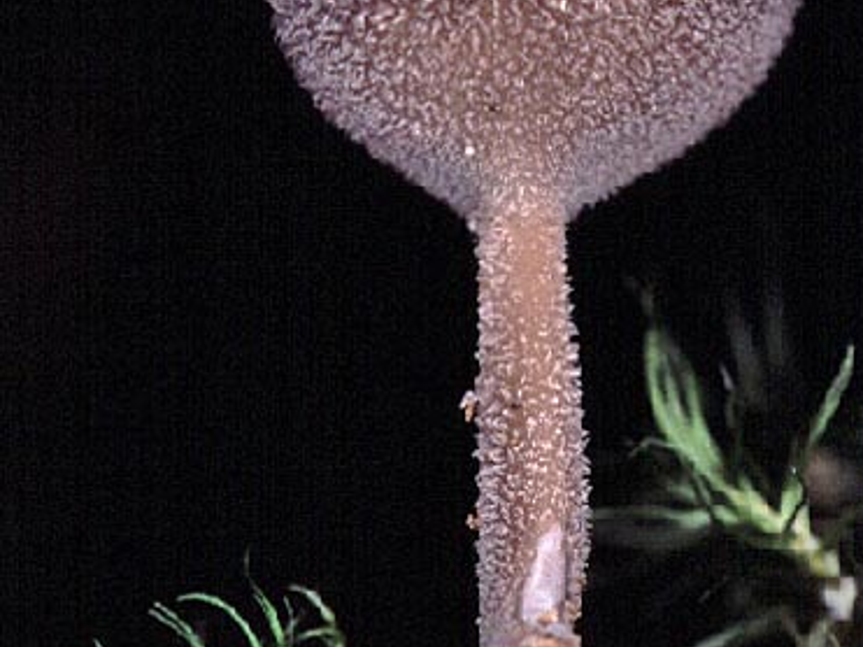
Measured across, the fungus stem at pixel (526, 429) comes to 0.2 inches.
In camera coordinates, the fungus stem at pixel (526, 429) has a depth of 4.6 inches.
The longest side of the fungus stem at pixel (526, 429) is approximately 0.8 inches.
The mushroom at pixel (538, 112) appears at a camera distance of 4.5 inches.
